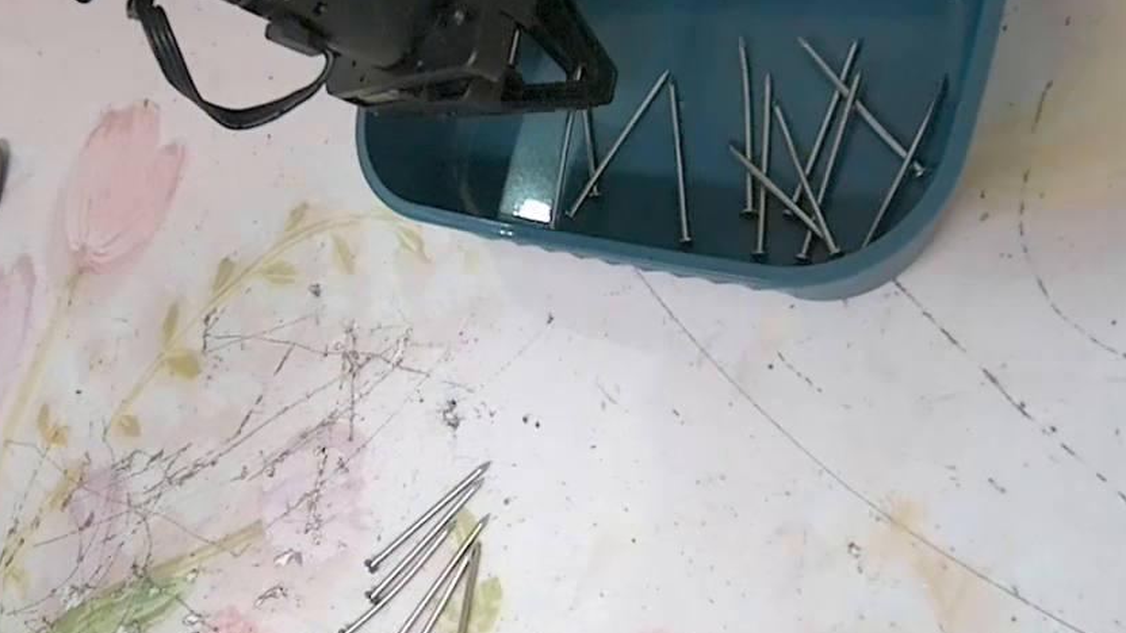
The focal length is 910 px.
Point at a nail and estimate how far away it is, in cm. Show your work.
Position in the image: (468, 482)
Endpoints: (367, 571), (485, 472)
Apparent size = sqrt((485 - 367)**2 + (571 - 472)**2) = 154 px
Real size ~ 7.3 cm
Depth = focal length * real size / apparent size = 910 * 7.3 / 154 = 43.1 cm
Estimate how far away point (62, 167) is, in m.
0.62
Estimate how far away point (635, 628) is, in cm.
35.8
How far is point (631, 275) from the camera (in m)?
0.39
